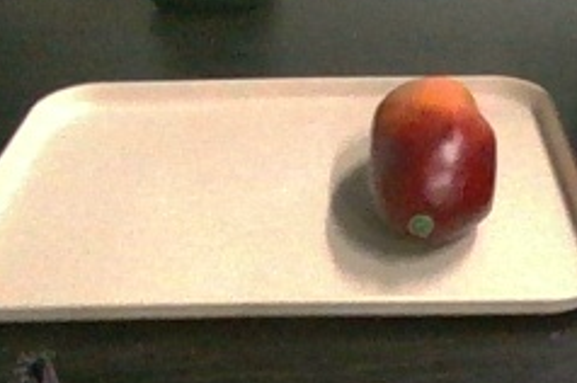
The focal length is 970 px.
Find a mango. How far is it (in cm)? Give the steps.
Location: (432, 161)
Edges: (372, 162), (495, 162)
Size in the image = 495 - 372 = 123 px
True size ≈ 5.6 cm
Depth = focal length * true size / size in the image = 970 * 5.6 / 123 = 44.2 cm
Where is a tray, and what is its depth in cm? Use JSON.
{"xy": [180, 207], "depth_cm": 48.8}
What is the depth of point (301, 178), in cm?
50.8
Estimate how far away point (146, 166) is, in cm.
52.4
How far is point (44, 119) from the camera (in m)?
0.564
